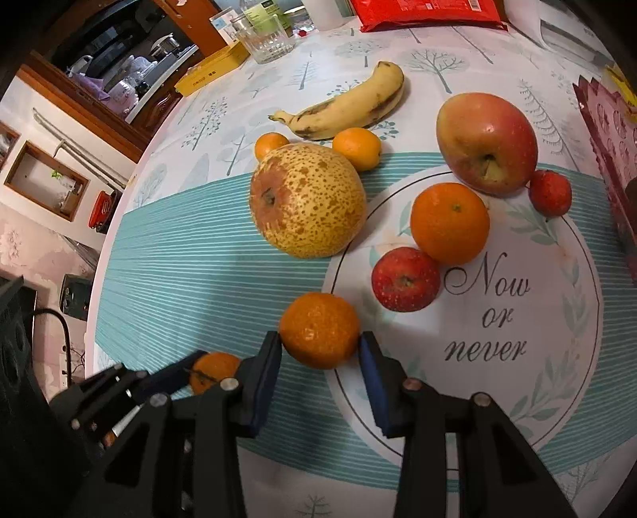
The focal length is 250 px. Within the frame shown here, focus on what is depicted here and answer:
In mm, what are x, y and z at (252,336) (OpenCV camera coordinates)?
(-47, 44, 162)

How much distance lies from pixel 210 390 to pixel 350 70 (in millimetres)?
331

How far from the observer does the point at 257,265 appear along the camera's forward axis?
17.6 centimetres

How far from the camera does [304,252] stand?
13.0 cm

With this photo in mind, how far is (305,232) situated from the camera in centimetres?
11.7

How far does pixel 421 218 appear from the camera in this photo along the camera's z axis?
4.44 inches

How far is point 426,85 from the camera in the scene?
0.173 meters

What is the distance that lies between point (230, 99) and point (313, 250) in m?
0.340

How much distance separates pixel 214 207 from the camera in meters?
0.216

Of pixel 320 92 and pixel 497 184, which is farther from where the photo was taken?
pixel 320 92

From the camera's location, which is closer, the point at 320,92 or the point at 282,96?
the point at 320,92

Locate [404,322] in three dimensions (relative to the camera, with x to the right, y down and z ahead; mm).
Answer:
(48, 27, 130)

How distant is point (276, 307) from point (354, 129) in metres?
0.134

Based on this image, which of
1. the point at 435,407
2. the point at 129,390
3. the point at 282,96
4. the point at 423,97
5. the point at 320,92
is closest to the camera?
the point at 435,407

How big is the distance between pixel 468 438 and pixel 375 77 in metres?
0.251

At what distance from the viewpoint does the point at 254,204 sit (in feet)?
0.434

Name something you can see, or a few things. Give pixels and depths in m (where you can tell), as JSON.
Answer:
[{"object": "patterned box", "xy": [609, 152]}, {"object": "tablecloth", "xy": [179, 279], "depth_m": 0.206}, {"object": "small red apple", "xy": [405, 278], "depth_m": 0.109}, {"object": "banana", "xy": [350, 104], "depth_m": 0.157}, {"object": "spotted pear", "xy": [307, 200], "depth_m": 0.110}, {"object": "big apple", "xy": [487, 144], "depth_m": 0.090}]

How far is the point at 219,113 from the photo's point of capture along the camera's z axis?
0.945 feet
